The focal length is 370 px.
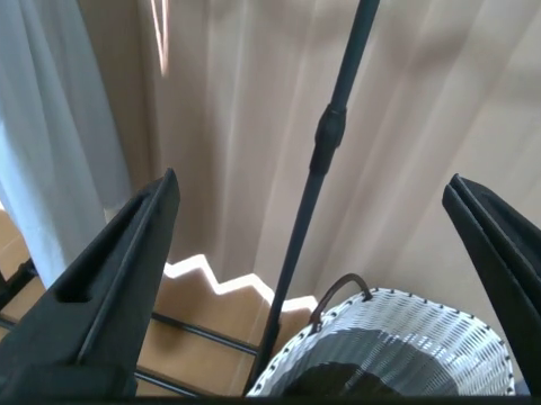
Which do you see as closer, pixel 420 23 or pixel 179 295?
pixel 420 23

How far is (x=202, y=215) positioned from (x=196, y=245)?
0.142 m

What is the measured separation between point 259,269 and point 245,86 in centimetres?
57.2

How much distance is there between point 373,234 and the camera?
0.889 meters

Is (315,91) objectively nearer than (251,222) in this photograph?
Yes

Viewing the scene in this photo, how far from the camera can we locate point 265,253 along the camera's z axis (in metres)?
1.047

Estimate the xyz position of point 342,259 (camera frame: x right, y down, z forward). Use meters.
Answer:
(0.194, 0.155, 0.978)

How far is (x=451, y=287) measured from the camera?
3.039ft

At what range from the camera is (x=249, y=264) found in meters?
1.103

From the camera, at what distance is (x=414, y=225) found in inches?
32.95

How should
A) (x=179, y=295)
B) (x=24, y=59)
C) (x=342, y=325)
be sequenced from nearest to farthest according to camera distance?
(x=24, y=59) < (x=342, y=325) < (x=179, y=295)

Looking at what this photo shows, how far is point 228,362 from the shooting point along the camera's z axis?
3.241ft

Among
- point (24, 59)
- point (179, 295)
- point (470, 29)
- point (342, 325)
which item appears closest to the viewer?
point (24, 59)

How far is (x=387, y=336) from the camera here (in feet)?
2.651

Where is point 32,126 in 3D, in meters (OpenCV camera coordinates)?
(-0.264, -0.084, 0.412)

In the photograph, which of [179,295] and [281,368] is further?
[179,295]

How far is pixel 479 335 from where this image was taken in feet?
2.262

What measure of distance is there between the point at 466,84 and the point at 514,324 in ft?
1.957

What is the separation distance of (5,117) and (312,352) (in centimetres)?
68.0

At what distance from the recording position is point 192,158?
34.92 inches

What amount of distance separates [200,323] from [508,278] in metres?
1.009

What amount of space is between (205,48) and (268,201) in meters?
0.383

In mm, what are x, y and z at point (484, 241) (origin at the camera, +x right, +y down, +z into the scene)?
(93, 17, 154)
